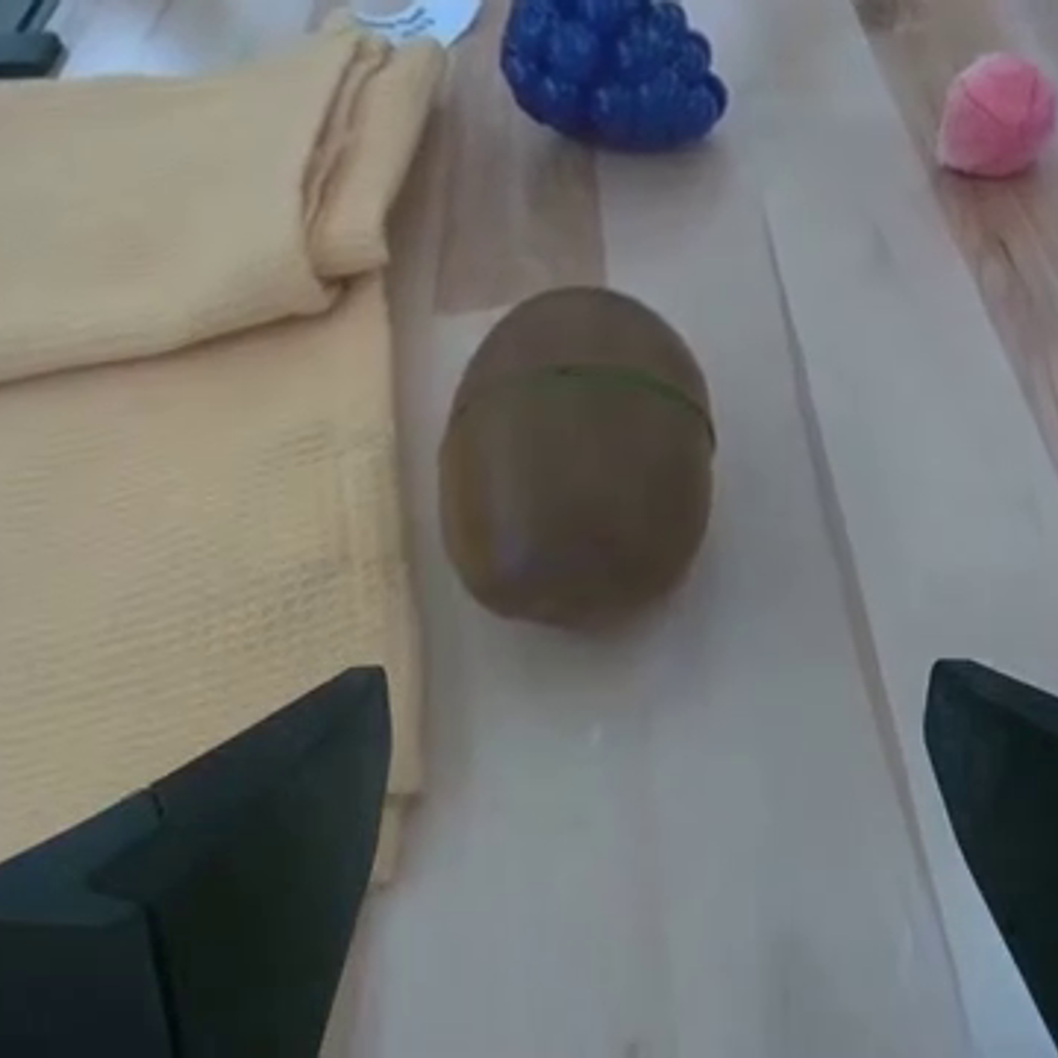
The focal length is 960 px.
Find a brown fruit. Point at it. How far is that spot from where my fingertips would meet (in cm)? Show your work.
Where the fingertips would meet: at (663, 699), depth ≈ 10.9 cm
Brown fruit: at (577, 439), depth ≈ 16.1 cm
Forward = object depth − fingertip depth = 16.1 − 10.9 = 5.2 cm
Right of the fingertips ≈ -0.9 cm
Down from the fingertips ≈ -3.5 cm
Straight-line distance = √(forward² + right² + down²) = √(5.2² + (-0.9)² + (-3.5)²) = 6.3 cm
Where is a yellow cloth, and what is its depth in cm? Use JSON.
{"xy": [22, 577], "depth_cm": 21.1}
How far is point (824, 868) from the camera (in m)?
0.155
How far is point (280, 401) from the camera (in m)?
0.228
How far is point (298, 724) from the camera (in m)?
0.088
